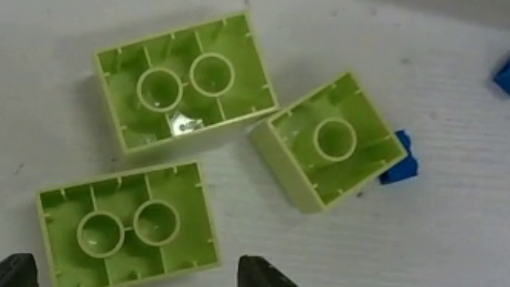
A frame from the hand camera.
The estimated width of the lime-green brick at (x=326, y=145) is 3 centimeters.
